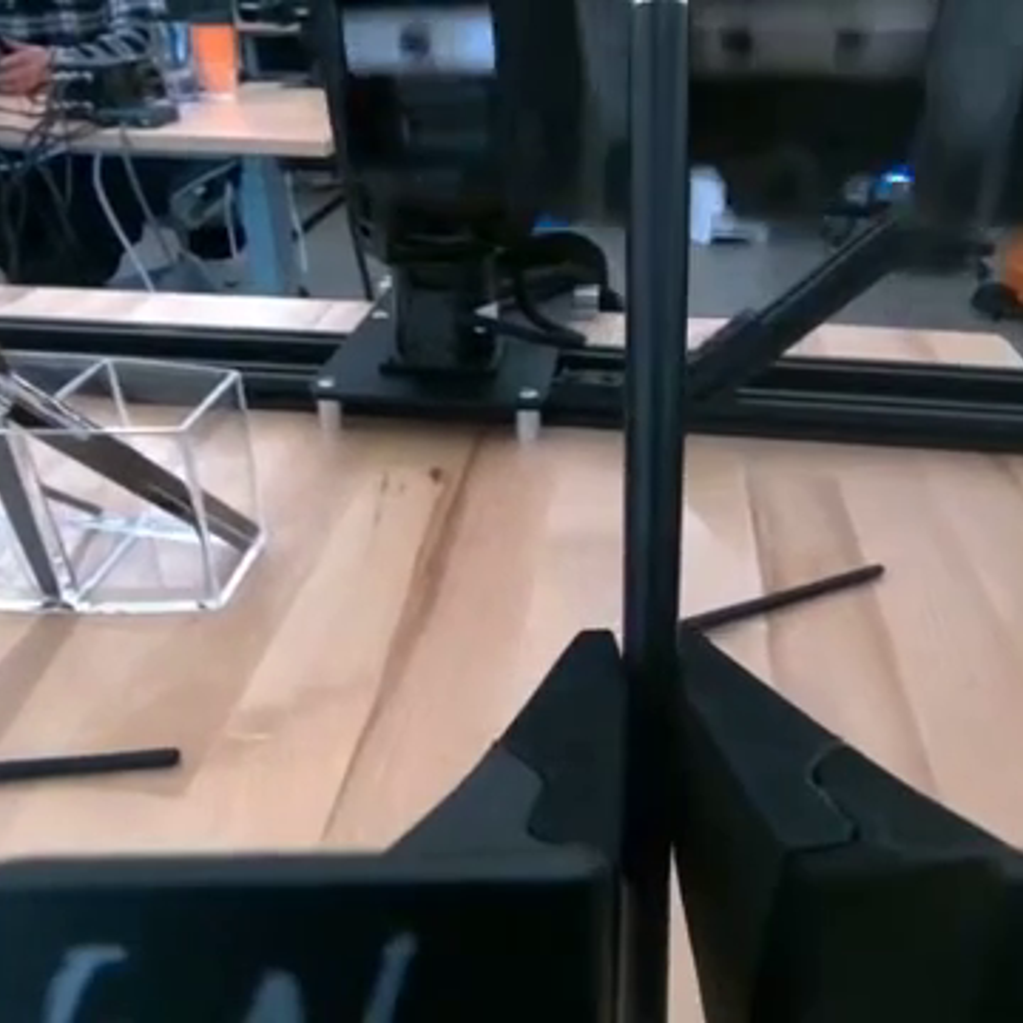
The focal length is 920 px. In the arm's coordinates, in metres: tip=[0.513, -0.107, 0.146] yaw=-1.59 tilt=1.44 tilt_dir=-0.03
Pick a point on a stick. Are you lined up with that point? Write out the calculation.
Stick: at (646, 342)
Spot straight below the gripper: (643, 680)
Offset right in the image ≈ -0.005 m
Offset up in the image ≈ -0.004 m
Image right, in the arm's axes = (cos(yaw), sin(yaw)) = (cos(-1.59), sin(-1.59)) = (-0.019, -1.000)
Image up, in the arm's axes = (-sin(yaw), cos(yaw)) = (1.000, -0.019)
Move = offset right * image right + offset up * image up = -0.005 * (-0.019, -1.000) + (-0.004) * (1.000, -0.019) = (-0.004, 0.005) m
Goal = tip + move = (0.513, -0.107) + (-0.004, 0.005) = (0.509, -0.102) m
Distance to move = sqrt((-0.004)^2 + 0.005^2) = 0.006 m
Lined up (within 0.02 m)? 0.006 < 0.02, so yes
